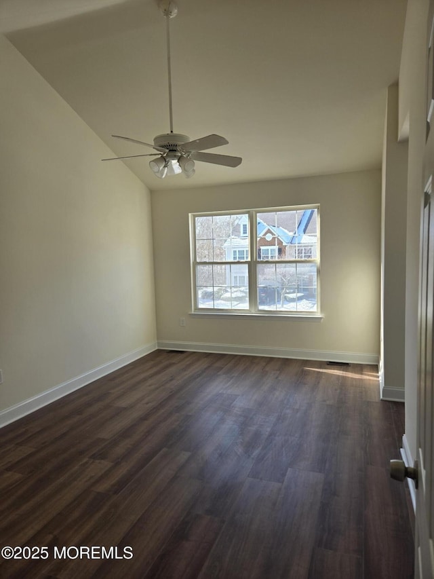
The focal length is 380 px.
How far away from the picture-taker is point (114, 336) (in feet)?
15.9

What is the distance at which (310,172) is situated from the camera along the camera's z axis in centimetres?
482

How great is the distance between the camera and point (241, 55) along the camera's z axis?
318cm

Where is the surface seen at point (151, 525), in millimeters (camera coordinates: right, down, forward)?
(-351, 1264, 2020)

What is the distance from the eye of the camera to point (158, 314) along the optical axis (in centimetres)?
588

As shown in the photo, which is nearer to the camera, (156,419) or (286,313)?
(156,419)

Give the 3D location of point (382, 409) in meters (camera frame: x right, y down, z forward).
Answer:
(1.51, 1.09, 3.41)

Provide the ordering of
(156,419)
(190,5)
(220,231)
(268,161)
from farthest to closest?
(220,231)
(268,161)
(156,419)
(190,5)

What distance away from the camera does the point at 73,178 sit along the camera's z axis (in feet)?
13.4

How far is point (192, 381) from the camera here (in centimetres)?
434

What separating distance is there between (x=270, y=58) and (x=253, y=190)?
2094 millimetres

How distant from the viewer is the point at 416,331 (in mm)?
2098

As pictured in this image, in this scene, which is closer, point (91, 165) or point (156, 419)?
point (156, 419)

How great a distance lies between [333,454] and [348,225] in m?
3.00

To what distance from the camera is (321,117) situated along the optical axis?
12.7ft

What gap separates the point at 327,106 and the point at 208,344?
11.4 ft

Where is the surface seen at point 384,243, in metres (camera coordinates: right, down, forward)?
(1.58, -0.44, 3.56)

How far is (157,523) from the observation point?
2029 mm

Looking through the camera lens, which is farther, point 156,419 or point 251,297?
point 251,297

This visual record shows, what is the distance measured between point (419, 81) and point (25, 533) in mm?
3141

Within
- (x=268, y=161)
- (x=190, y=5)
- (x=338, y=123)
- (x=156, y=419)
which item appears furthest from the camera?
(x=268, y=161)

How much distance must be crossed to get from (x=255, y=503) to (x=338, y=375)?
2.58 m

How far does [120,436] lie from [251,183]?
3638 millimetres
